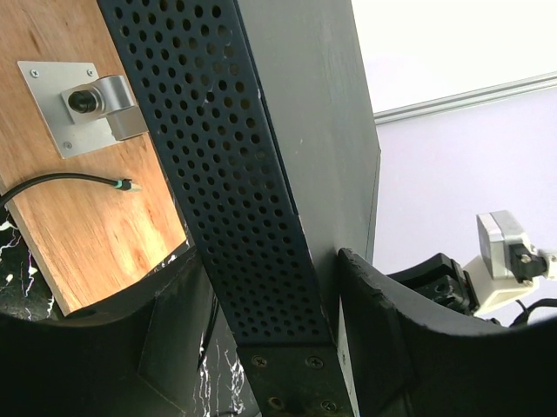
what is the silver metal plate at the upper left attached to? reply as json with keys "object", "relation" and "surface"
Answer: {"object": "silver metal plate", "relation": "on", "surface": "wooden board"}
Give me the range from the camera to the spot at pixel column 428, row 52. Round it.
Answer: 35 in
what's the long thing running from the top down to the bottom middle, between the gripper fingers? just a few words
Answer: black and grey perforated metal box
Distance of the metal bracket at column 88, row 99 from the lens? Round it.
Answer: 14 in
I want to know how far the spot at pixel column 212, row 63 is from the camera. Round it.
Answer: 4 in
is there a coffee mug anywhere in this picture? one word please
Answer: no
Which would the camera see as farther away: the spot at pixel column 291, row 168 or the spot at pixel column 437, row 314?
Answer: the spot at pixel column 291, row 168
